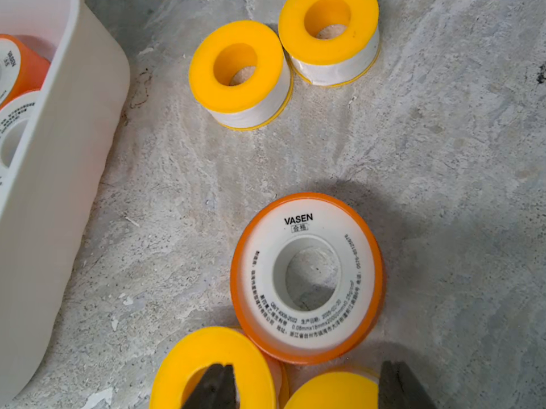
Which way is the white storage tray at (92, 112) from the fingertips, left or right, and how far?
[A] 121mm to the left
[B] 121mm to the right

[A] 121mm to the left

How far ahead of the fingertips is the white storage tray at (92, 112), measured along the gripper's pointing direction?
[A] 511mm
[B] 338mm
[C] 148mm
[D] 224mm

[C] 148mm

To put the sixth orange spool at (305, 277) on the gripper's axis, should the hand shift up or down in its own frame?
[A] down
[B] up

[A] down

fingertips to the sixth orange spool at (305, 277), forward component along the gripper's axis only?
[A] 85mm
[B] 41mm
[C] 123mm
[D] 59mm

[A] 85mm

